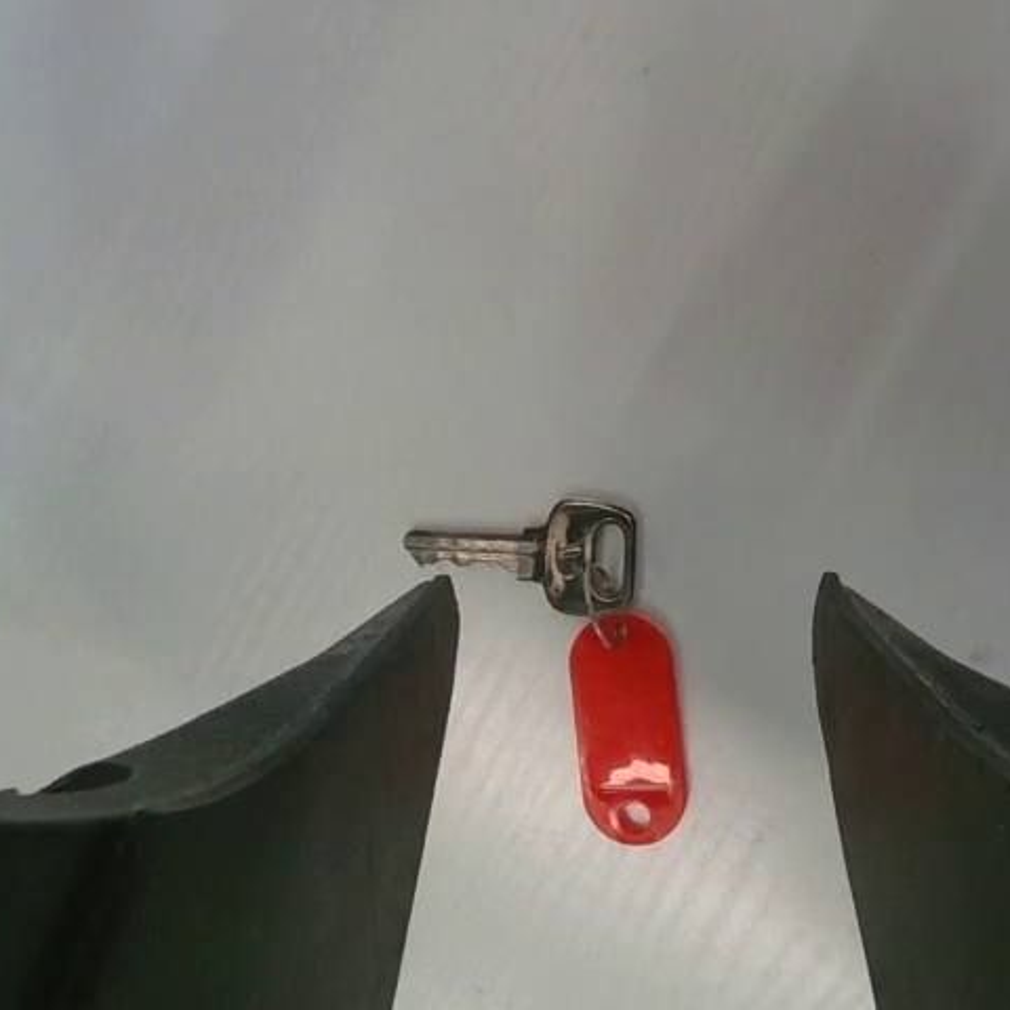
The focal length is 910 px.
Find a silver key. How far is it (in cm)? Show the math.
Location: (556, 556)
Endpoints: (413, 557), (636, 557)
Span in pixels = 636 - 413 = 223 px
Physical span ≈ 5.1 cm
Depth = focal length × physical span / span in pixels = 910 × 5.1 / 223 = 20.8 cm
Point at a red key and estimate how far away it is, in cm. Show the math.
Location: (623, 674)
Endpoints: (618, 613), (639, 845)
Span in pixels = √((639 - 618)² + (845 - 613)²) = 233 px
Physical span ≈ 5.0 cm
Depth = focal length × physical span / span in pixels = 910 × 5.0 / 233 = 19.5 cm
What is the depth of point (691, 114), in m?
0.191
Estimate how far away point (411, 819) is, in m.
0.117
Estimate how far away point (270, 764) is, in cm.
7.9
